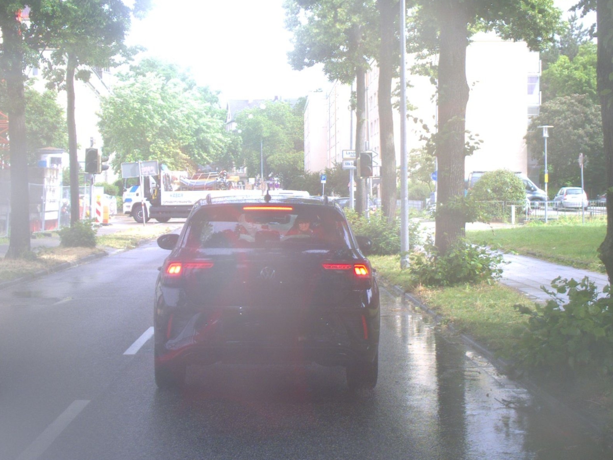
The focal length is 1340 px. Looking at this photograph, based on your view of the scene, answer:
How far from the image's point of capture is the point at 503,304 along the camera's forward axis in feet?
60.1

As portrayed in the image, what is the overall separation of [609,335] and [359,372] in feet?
6.00

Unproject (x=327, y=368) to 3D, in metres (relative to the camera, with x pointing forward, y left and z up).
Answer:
(9.82, -0.15, -1.01)

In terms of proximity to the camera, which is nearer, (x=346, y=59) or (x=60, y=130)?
(x=346, y=59)

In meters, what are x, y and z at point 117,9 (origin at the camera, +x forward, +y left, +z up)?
(31.44, 4.45, 5.16)

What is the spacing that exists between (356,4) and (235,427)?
120 feet

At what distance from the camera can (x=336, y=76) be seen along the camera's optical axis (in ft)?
148

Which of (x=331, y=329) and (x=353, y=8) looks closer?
(x=331, y=329)

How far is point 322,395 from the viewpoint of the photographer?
987 centimetres

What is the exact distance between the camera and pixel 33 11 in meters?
27.1

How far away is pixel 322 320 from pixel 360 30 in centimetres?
3641

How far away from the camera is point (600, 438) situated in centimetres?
870

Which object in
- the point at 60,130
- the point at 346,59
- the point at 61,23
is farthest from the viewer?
the point at 60,130

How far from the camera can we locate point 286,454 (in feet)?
26.3

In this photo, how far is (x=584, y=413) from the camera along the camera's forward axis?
9.43 m

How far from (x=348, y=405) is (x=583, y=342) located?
1.75m

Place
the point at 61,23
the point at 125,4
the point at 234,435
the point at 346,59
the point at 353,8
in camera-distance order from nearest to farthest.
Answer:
the point at 234,435 < the point at 61,23 < the point at 125,4 < the point at 353,8 < the point at 346,59

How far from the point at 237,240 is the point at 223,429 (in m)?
1.38

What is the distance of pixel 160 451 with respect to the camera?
26.6 feet

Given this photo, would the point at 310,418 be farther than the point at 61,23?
No

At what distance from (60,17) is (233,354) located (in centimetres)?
1992

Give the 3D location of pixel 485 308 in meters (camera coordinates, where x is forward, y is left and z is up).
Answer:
(18.11, -2.42, -1.05)

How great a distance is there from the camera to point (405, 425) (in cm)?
976
